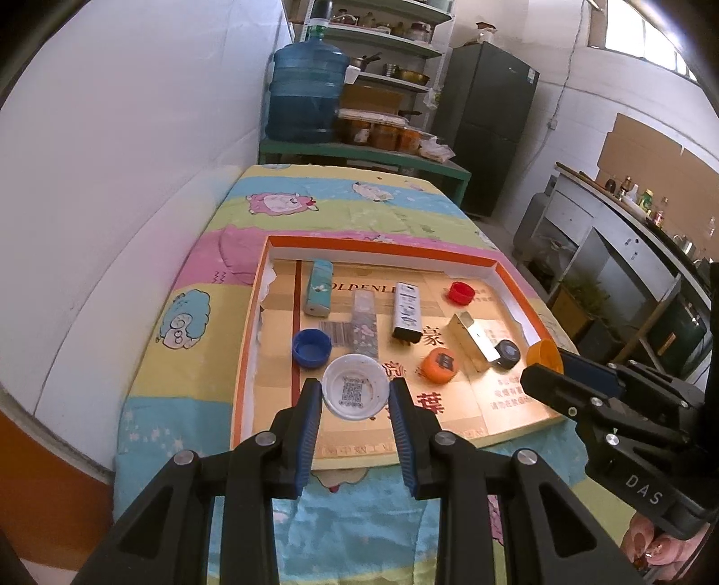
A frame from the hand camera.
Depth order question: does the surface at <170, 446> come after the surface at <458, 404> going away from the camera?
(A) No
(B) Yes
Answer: (A) No
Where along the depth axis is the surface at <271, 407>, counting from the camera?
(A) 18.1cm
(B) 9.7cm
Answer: (A) 18.1cm
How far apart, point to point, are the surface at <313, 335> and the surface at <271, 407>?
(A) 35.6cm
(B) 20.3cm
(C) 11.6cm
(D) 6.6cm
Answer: (D) 6.6cm
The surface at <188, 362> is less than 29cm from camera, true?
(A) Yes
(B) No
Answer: (A) Yes
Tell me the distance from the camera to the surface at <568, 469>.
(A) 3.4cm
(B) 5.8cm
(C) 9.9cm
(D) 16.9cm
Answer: (D) 16.9cm
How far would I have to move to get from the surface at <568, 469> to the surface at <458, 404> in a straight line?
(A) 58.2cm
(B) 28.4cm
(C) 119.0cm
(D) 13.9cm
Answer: (D) 13.9cm
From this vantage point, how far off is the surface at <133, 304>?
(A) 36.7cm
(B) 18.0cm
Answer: (B) 18.0cm
